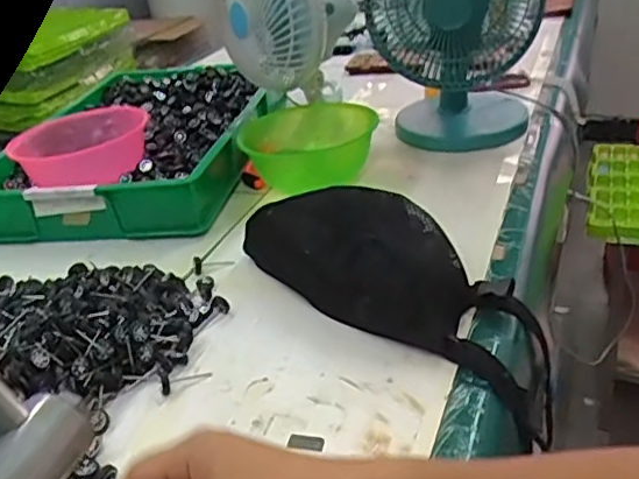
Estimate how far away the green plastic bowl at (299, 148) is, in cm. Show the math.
Endpoints: (238, 148), (379, 118)
Real size ≈ 21.0 cm
Size in the image = sqrt((379 - 238)^2 + (148 - 118)^2) = 144 px
Focal length ≈ 660 px
Depth = focal length * real size / size in the image = 660 * 21.0 / 144 = 96.2 cm
